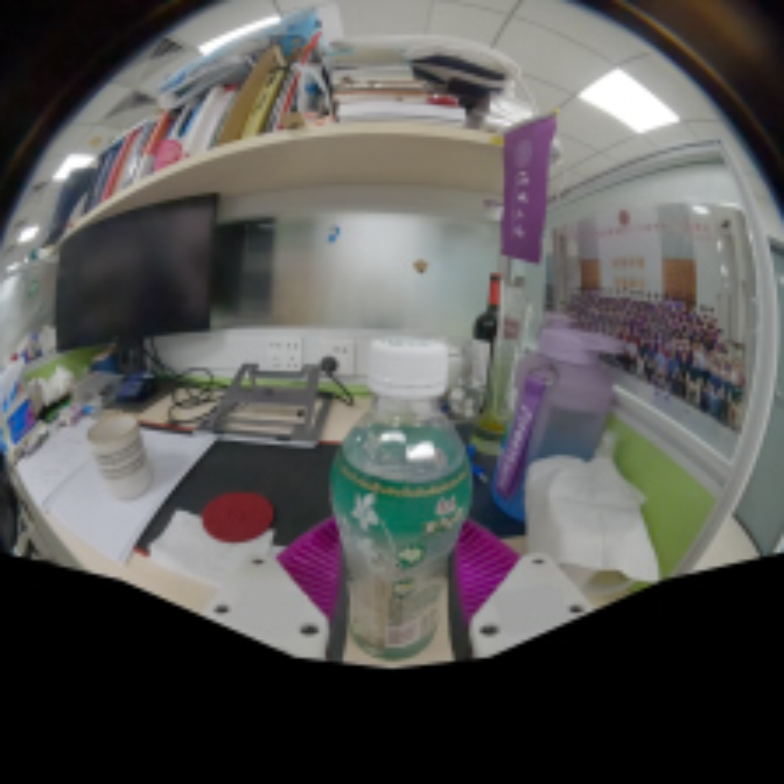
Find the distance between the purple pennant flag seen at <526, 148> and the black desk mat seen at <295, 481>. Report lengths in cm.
Estimated: 51.3cm.
